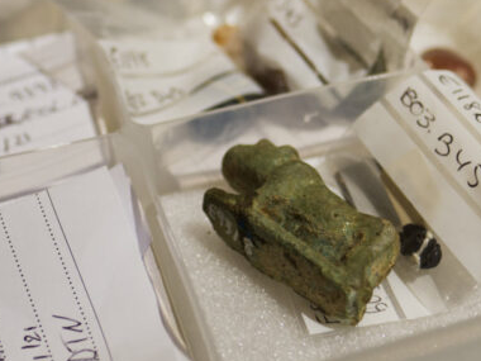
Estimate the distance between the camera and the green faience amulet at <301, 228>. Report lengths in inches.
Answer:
About 7.6in from the camera.
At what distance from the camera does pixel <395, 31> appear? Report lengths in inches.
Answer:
I'd say 9.3in.
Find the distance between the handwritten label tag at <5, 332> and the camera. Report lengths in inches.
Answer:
7.4in.
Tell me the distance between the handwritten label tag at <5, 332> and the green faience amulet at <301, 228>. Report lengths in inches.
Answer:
About 2.2in apart.
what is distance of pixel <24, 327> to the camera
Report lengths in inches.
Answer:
Roughly 7.4in from the viewpoint.
